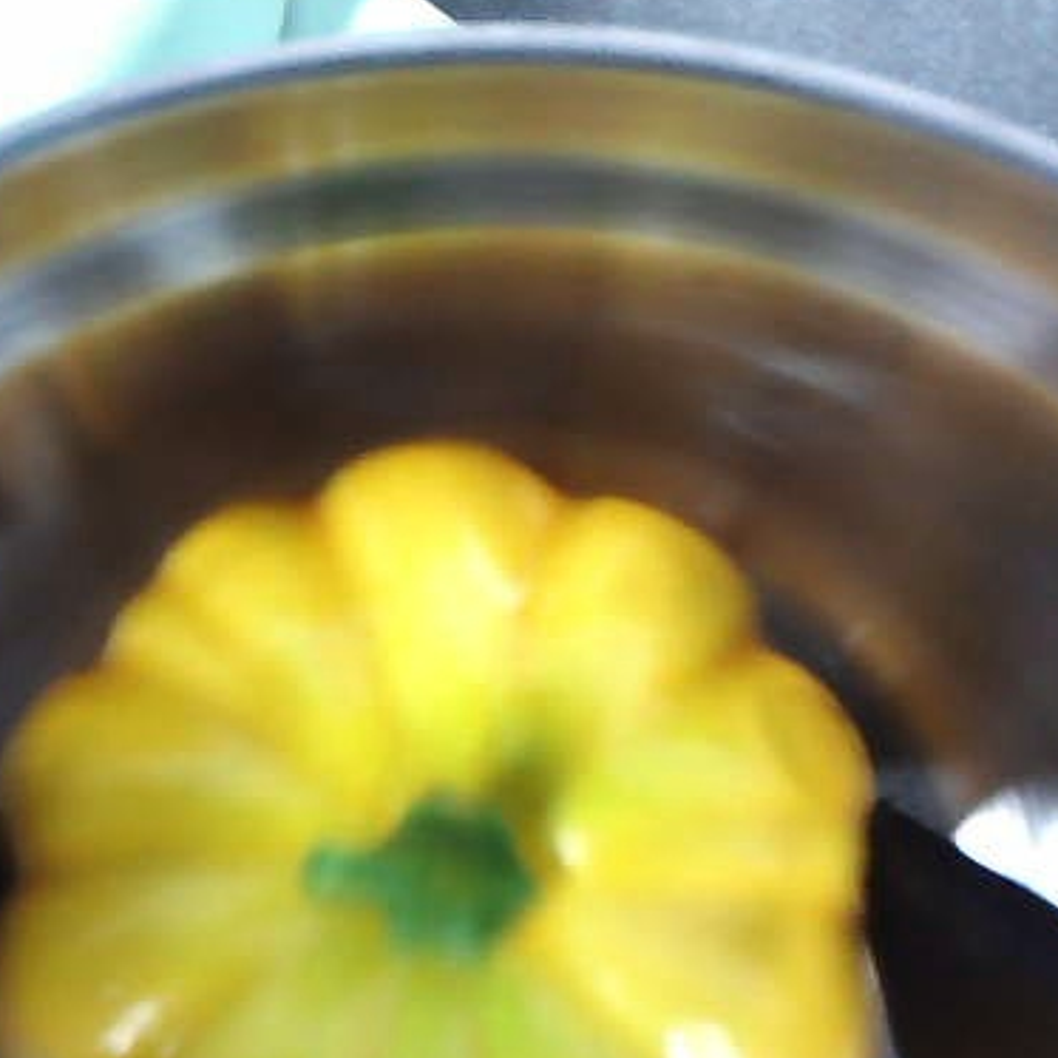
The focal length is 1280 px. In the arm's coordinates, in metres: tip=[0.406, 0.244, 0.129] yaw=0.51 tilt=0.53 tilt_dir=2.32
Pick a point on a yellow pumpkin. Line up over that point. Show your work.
Yellow pumpkin: at (441, 846)
Where the gripper would land: (444, 850)
Gap right in the picture ≈ 0.004 m
Gap up in the picture ≈ 0.003 m
Picture right, in the arm's axes = (cos(yaw), sin(yaw)) = (cos(0.51), sin(0.51)) = (0.873, 0.488)
Picture up, in the arm's axes = (-sin(yaw), cos(yaw)) = (-0.488, 0.873)
Move = gap right * picture right + gap up * picture up = 0.004 * (0.873, 0.488) + 0.003 * (-0.488, 0.873) = (0.002, 0.005) m
New position = tip + move = (0.406, 0.244) + (0.002, 0.005) = (0.408, 0.249) m
Distance to move = sqrt(0.002^2 + 0.005^2) = 0.005 m
Lined up before the move (within 0.02 m)? 0.005 < 0.02, so yes
